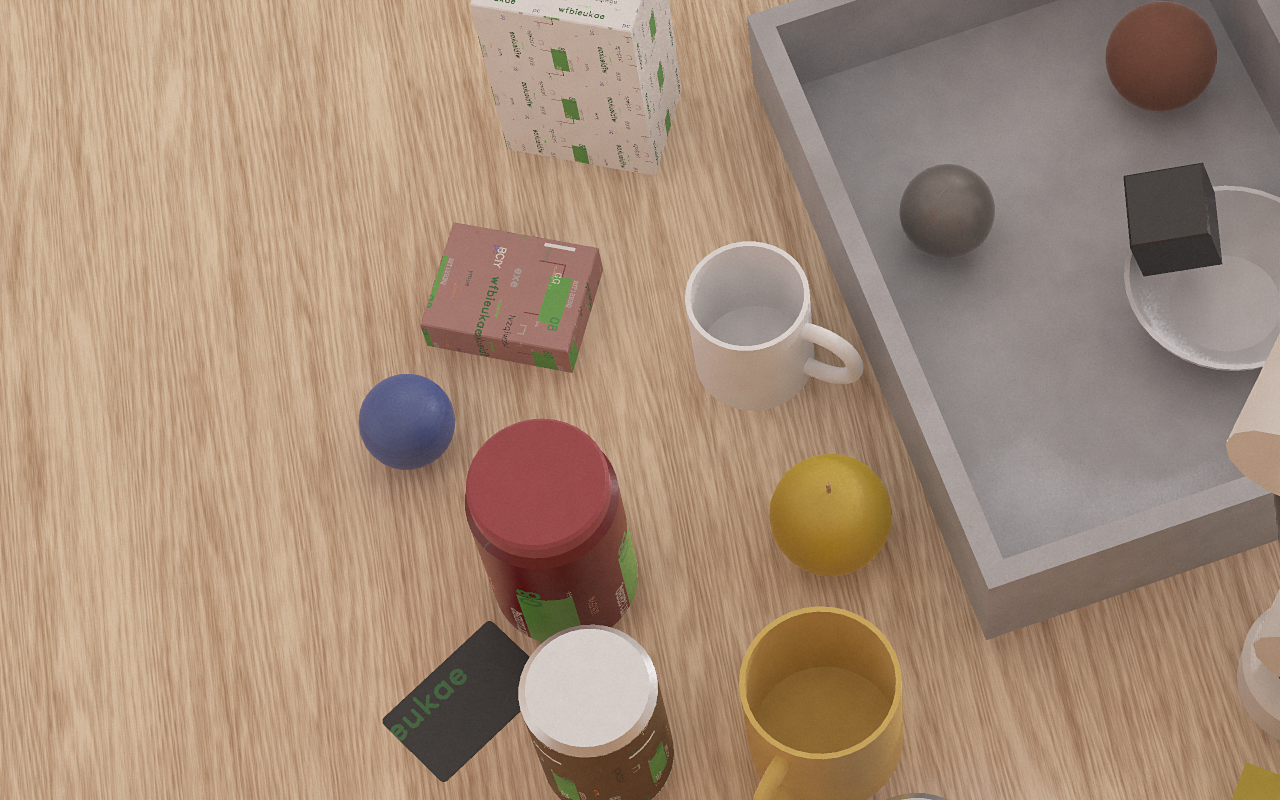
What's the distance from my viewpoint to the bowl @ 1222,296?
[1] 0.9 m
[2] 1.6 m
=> 2
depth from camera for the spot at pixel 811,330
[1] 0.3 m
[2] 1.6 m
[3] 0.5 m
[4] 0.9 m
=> 2
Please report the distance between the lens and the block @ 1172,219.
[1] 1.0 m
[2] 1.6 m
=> 2
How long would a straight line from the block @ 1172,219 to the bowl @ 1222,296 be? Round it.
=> 0.1 m
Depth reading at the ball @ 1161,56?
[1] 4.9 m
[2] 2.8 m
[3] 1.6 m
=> 3
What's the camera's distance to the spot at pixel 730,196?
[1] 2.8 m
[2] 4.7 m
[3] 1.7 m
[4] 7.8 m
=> 3
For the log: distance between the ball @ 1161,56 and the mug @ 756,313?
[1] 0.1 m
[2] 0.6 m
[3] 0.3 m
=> 3
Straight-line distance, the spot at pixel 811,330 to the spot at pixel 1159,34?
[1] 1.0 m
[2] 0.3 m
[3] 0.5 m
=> 2
